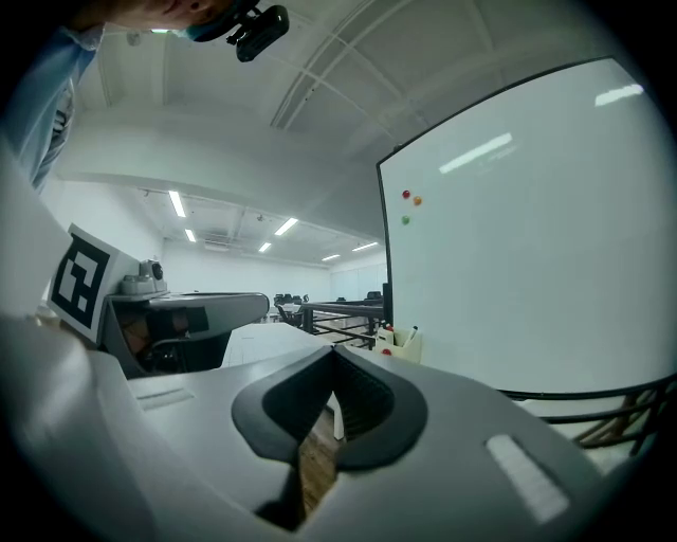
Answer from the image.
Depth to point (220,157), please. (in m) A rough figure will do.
Approx. 1.38 metres
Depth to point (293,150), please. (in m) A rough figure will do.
Approx. 1.95 metres
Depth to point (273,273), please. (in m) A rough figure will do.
Approx. 5.25 metres
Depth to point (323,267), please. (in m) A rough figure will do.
Approx. 5.56 metres
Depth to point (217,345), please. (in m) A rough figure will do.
Approx. 0.13 metres
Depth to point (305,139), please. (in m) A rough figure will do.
Approx. 2.06 metres
